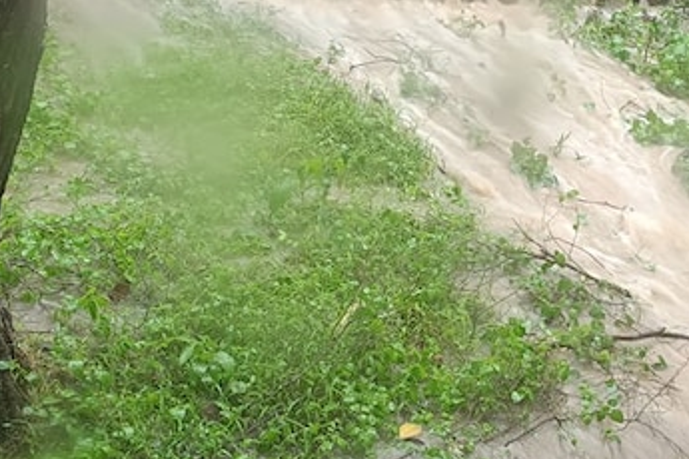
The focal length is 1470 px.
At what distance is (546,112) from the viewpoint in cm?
776

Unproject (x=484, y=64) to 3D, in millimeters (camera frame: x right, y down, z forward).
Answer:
(765, -896, 8046)

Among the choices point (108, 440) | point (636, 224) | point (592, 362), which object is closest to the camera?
point (108, 440)

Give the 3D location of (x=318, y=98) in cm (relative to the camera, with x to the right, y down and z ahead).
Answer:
(-11, -61, 698)

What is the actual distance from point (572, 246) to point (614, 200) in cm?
71

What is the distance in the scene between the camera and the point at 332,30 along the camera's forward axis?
8.01 metres

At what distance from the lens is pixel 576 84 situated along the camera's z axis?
811 cm

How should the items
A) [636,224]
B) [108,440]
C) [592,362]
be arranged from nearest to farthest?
[108,440]
[592,362]
[636,224]

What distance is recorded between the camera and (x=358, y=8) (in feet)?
27.4

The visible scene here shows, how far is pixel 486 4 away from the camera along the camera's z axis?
882cm

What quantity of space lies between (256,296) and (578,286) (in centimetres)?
146

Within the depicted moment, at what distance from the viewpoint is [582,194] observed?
7050 millimetres

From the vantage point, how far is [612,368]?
5.58 metres

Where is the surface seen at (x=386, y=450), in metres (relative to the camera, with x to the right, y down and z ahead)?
(0.14, 0.73, 4.80)

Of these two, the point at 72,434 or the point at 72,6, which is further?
the point at 72,6

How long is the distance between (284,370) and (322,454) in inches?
15.4

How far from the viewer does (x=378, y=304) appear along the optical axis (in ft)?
17.9

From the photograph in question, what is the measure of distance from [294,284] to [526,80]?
2.94 meters

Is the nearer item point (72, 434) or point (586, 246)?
point (72, 434)

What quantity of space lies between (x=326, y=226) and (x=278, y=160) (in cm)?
54

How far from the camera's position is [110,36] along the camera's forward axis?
24.0 feet

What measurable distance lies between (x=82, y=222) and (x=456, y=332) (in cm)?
148

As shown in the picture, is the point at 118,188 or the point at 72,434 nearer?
the point at 72,434
